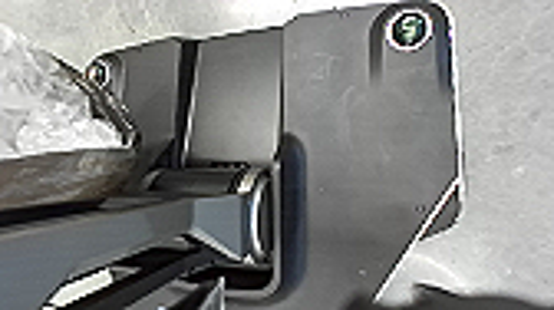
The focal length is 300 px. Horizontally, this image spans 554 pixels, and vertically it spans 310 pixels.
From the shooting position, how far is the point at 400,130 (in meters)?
0.374

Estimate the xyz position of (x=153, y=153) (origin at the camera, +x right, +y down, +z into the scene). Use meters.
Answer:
(-0.201, -0.003, 0.487)

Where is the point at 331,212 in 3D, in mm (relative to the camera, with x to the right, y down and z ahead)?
(70, 74, 379)

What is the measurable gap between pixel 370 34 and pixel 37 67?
39.3 cm

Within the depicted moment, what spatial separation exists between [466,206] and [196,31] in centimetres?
77.7

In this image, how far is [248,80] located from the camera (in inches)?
20.06

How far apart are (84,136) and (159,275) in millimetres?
171

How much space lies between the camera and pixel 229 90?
20.40 inches

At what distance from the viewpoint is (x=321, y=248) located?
375mm

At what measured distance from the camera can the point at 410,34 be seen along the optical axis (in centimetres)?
38.2

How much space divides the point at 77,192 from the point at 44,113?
0.085 m

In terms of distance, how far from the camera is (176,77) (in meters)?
0.515

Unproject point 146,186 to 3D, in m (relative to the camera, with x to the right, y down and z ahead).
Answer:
(-0.171, 0.042, 0.392)

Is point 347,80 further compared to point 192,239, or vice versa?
point 347,80

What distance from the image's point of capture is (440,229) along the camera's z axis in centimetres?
37.2

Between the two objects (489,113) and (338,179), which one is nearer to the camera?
(338,179)

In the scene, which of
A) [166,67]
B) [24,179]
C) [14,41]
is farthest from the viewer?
[166,67]

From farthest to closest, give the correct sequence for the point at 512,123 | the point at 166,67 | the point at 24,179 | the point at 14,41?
the point at 512,123 > the point at 166,67 > the point at 14,41 > the point at 24,179

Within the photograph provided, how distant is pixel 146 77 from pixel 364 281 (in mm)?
481

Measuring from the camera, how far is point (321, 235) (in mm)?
377

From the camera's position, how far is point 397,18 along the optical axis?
387 millimetres

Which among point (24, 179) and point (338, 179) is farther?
point (338, 179)

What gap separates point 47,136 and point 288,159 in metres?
0.264
